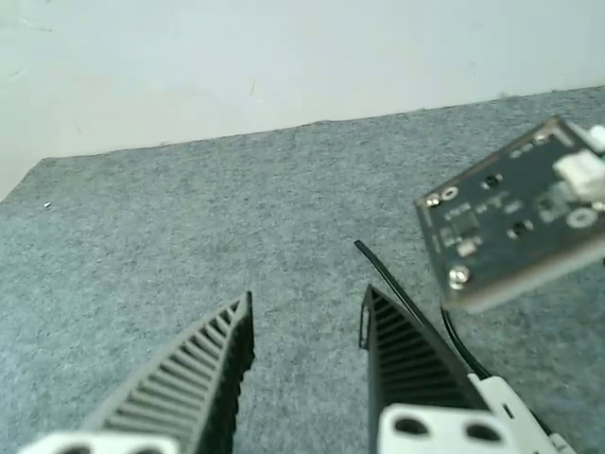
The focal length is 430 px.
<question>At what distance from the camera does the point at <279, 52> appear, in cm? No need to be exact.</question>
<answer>43cm.</answer>
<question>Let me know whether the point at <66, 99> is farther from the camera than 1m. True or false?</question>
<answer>False.</answer>
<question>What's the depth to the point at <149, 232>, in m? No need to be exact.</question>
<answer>0.38m.</answer>
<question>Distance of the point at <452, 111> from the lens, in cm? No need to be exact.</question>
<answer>43cm.</answer>
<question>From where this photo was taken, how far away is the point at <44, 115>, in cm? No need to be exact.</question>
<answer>51cm.</answer>
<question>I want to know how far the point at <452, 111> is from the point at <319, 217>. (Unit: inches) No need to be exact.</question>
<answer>8in.</answer>
